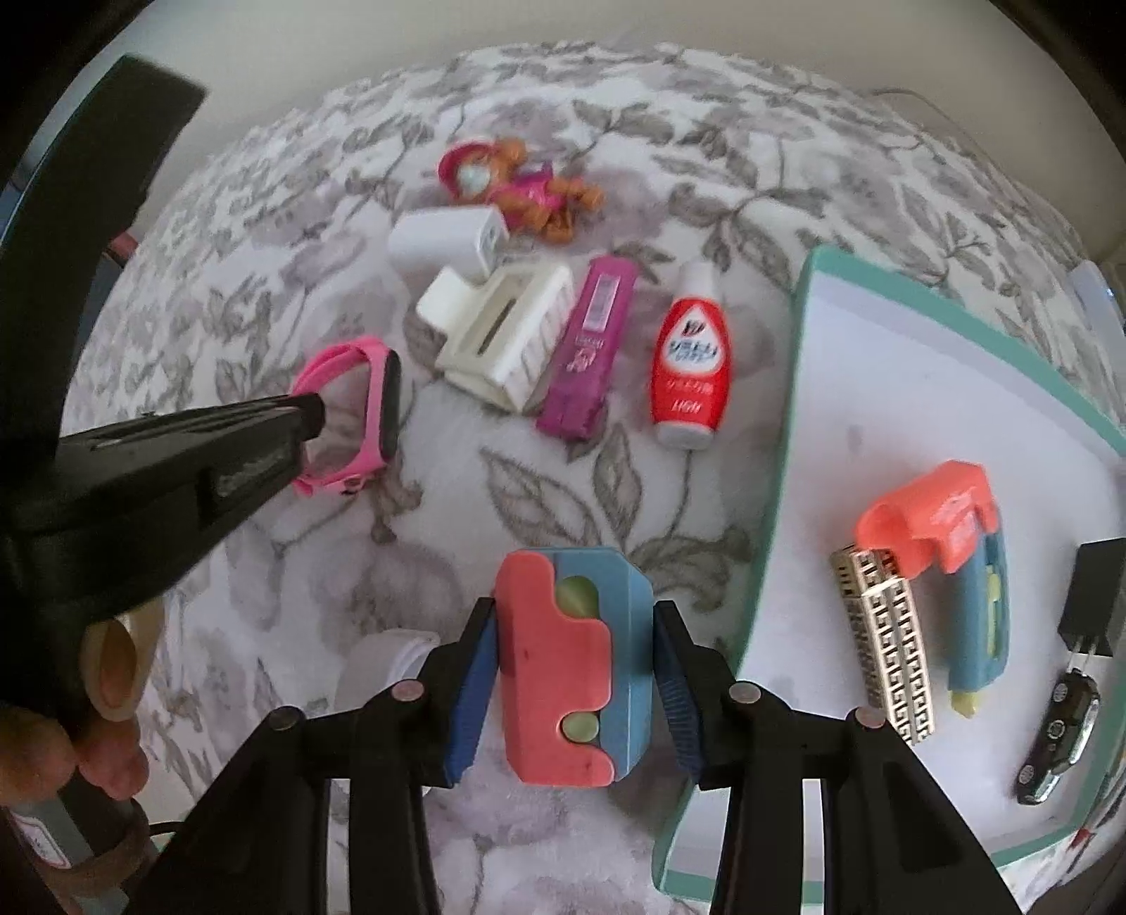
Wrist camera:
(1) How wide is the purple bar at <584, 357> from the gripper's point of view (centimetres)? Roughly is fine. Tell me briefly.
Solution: The purple bar at <584, 357> is approximately 2 cm in width.
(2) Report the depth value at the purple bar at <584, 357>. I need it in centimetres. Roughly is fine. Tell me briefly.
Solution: From the lens, the purple bar at <584, 357> is about 15 cm away.
